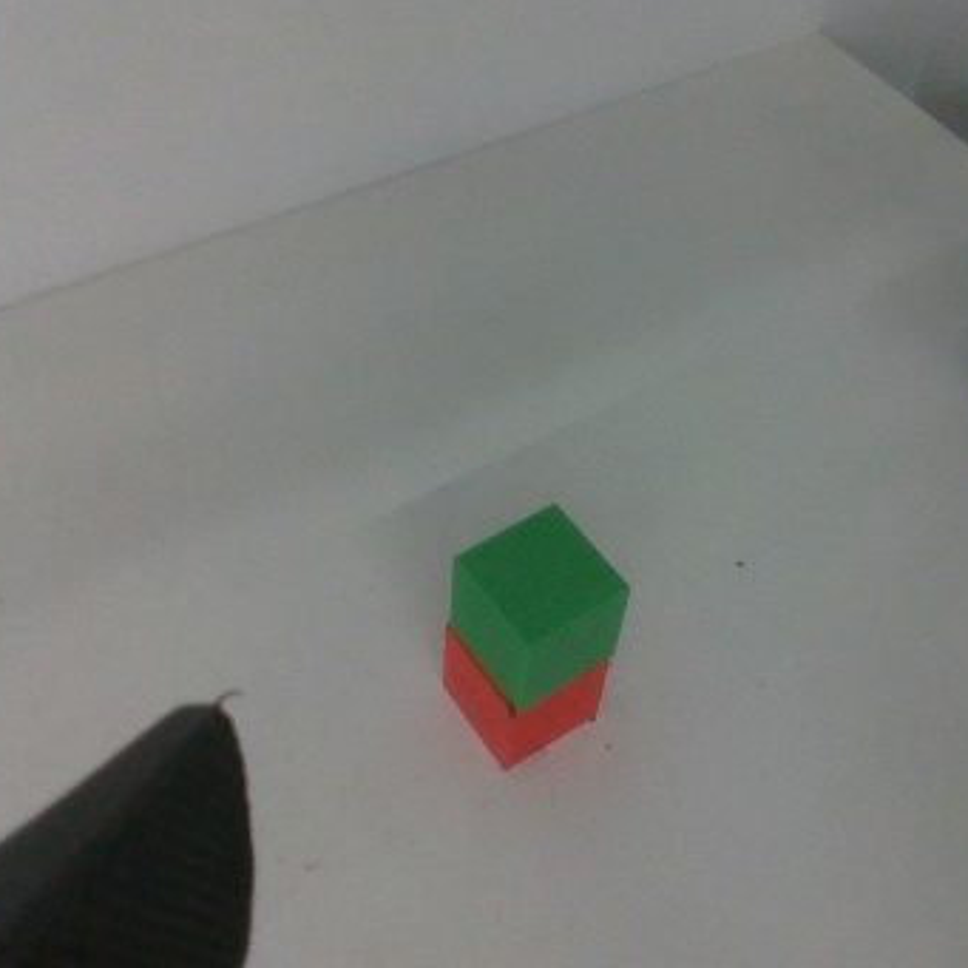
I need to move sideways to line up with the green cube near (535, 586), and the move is 2.7 cm to the left.
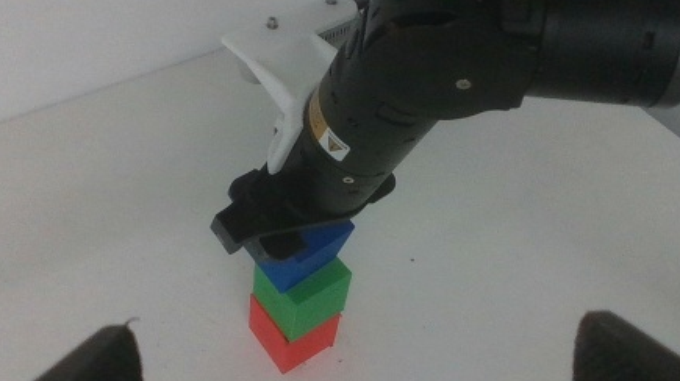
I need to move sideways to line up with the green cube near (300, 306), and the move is 2.7 cm to the left.
